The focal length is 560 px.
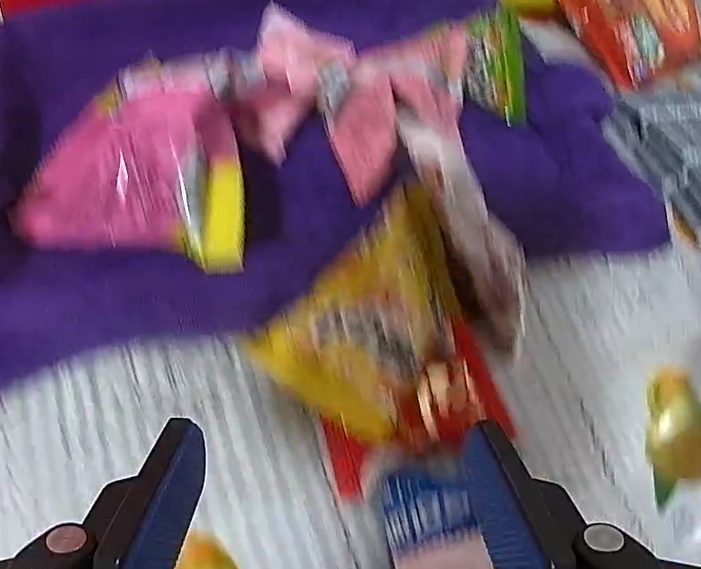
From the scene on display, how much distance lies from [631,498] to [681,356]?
9.3 centimetres

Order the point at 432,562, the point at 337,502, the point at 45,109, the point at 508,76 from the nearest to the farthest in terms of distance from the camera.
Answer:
the point at 432,562 → the point at 337,502 → the point at 45,109 → the point at 508,76

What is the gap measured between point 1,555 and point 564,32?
1.720ft

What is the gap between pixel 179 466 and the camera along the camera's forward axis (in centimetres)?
9.8

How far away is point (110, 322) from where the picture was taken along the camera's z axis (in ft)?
0.628

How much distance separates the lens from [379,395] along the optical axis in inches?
6.92

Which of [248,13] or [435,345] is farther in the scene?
[248,13]

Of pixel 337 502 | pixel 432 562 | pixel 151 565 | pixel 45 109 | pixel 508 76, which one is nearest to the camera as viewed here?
pixel 151 565

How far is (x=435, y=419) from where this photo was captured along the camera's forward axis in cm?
20.0

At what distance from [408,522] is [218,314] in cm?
10.5

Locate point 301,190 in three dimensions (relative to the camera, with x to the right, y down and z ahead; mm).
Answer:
(-24, -45, 263)

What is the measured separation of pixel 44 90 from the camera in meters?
0.263

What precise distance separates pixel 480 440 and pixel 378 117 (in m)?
0.181

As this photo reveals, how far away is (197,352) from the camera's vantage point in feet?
0.711

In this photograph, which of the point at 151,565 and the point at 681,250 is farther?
the point at 681,250

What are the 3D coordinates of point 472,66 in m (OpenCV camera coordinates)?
(0.072, -0.128, 0.301)

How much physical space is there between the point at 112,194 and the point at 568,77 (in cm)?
26.6

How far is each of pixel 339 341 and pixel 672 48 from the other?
41.9 cm

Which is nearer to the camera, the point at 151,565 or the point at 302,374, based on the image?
the point at 151,565

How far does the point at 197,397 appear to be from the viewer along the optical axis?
0.208m

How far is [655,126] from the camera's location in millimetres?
323

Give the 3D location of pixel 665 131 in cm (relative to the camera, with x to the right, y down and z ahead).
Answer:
(21.2, -10.3, 31.8)

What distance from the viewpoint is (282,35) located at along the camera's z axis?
272 millimetres
